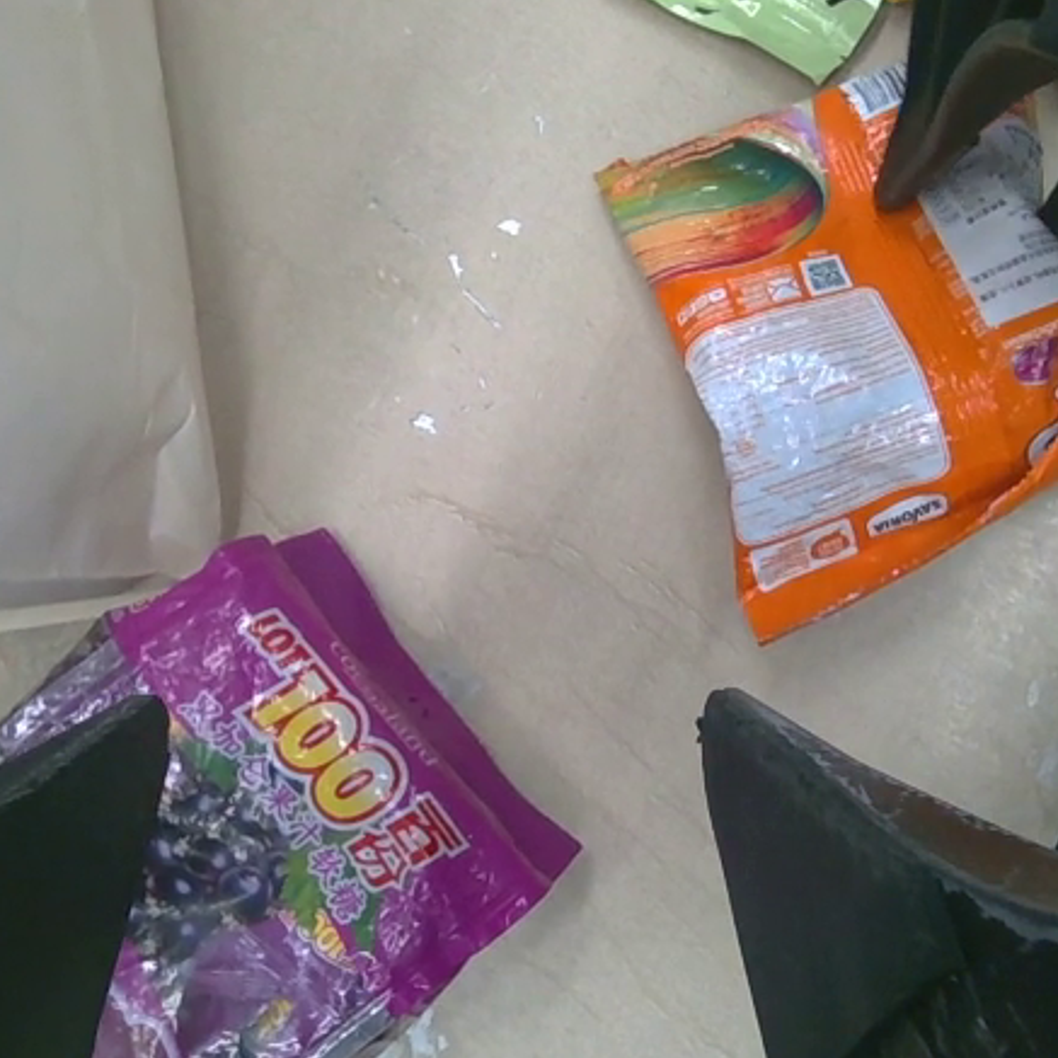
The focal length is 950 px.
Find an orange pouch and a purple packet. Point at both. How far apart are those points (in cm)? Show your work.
Orange pouch: at (904, 369), depth ≈ 25.0 cm
Purple packet: at (345, 846), depth ≈ 24.4 cm
Gap across the image ≈ 19.4 cm
Depth gap = 25.0 - 24.4 = 0.6 cm
Straight-line distance = √(gap across the image² + depth gap²) = √(19.4² + 0.6²) = 19.4 cm
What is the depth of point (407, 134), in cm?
32.1
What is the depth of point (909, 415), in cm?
25.0
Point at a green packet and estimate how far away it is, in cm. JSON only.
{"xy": [802, 15], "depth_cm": 29.8}
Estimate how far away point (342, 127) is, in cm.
32.5
